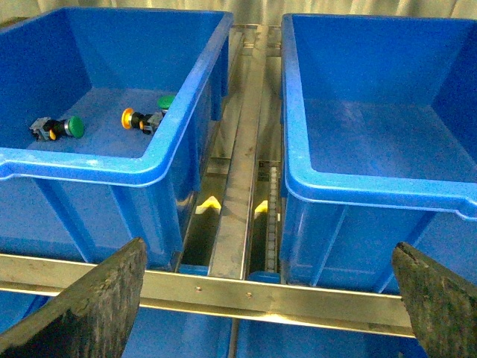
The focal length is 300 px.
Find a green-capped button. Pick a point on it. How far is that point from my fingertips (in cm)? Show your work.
Where the fingertips would meet: at (263, 246), depth ~ 10.2 cm
Green-capped button: at (75, 123), depth ~ 52.3 cm
Ahead = object depth - fingertip depth = 52.3 - 10.2 = 42.1 cm
Right of the fingertips ~ -29.5 cm
Down from the fingertips ~ -12.7 cm
Distance = sqrt(ahead**2 + right**2 + down**2) = sqrt(42.1**2 + (-29.5)**2 + (-12.7)**2) = 53.0 cm
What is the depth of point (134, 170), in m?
0.215
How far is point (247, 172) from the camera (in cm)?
41.6
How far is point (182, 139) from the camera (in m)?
0.288
